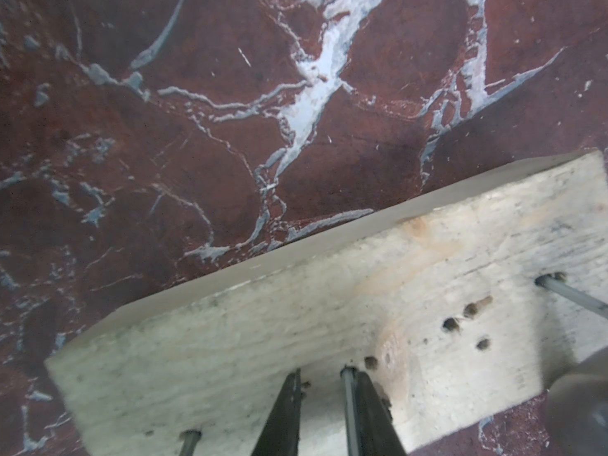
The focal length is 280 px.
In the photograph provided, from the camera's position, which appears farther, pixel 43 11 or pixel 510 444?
pixel 510 444

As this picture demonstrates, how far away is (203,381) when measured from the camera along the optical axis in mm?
97

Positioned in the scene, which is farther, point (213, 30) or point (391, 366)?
point (213, 30)

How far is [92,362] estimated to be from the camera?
0.095 meters

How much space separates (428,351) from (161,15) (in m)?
0.164

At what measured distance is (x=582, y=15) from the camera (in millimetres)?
124

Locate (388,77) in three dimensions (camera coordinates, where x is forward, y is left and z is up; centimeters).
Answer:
(12.6, -4.0, 6.6)

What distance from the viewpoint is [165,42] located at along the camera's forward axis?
12.3 centimetres

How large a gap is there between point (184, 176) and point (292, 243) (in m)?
0.056

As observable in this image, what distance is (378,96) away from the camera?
0.415 feet

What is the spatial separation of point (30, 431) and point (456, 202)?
0.682ft

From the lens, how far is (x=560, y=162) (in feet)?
0.304

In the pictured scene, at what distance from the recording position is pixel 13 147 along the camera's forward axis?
0.126 meters

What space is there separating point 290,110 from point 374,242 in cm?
7.1

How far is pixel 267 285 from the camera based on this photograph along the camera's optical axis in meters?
0.093

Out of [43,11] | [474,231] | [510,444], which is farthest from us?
[510,444]

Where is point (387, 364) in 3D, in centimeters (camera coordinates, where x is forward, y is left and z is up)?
(9.7, -3.0, -4.5)

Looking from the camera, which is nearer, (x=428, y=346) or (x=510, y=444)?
(x=428, y=346)

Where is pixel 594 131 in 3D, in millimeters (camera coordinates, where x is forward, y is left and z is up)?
(131, -150, 47)

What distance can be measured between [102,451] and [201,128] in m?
0.117

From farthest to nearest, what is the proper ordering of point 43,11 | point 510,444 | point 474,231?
point 510,444 → point 43,11 → point 474,231

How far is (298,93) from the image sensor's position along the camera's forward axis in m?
0.126

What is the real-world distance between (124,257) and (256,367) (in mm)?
80
